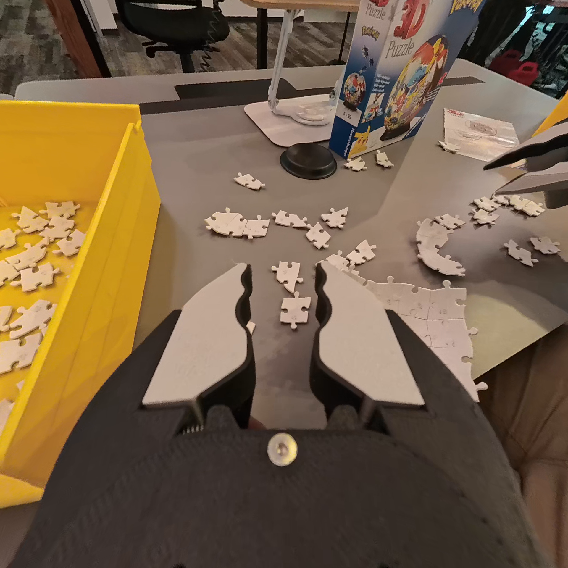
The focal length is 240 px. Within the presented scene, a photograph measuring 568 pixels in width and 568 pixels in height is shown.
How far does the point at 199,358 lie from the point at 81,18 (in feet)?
6.916

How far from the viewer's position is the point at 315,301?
9.65 inches

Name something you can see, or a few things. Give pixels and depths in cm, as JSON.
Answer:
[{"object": "yellow bin", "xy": [92, 276], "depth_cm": 14.0}]

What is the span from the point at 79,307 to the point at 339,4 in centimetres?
45.2

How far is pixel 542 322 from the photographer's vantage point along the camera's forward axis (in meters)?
0.252

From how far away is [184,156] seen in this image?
1.195 feet

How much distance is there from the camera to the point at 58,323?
11.0 cm

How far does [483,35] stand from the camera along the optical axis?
2335 millimetres

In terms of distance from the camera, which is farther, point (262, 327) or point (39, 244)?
point (39, 244)

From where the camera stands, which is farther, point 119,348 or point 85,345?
point 119,348

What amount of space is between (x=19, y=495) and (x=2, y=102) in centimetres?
29.8

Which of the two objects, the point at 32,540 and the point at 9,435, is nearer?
the point at 32,540

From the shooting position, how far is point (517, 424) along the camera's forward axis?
0.878 ft

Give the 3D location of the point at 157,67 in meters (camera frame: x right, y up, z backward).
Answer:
(-1.200, 2.055, -2.266)

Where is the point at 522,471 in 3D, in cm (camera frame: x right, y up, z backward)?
(23.9, -18.8, -23.9)

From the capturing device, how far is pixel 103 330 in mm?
153

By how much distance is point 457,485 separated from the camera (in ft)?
0.155

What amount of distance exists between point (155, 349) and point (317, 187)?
1.081 ft
